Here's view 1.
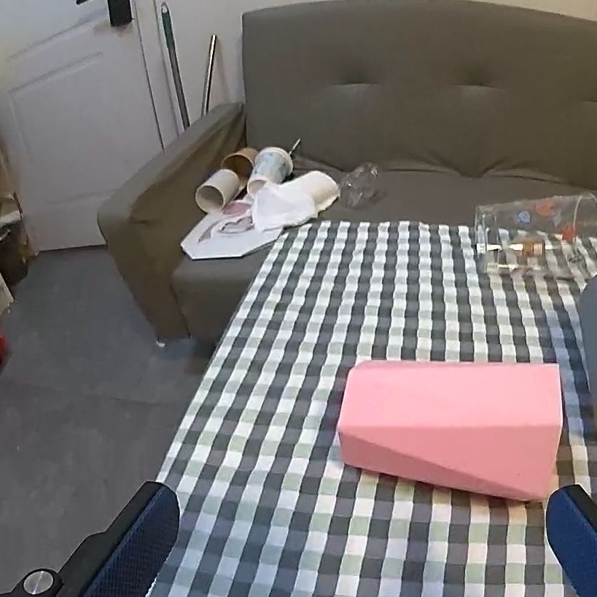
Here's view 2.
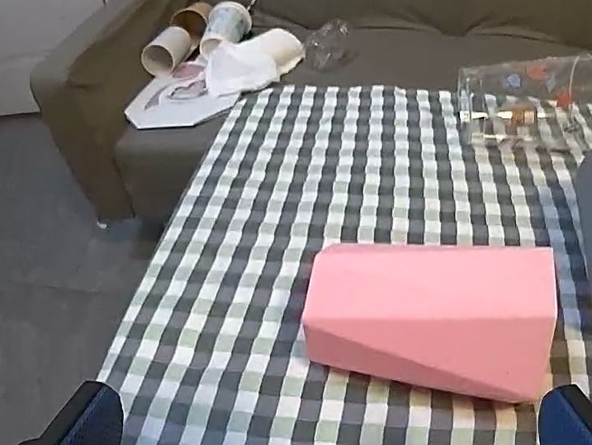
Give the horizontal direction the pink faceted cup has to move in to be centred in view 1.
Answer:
left
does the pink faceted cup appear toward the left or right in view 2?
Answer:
right
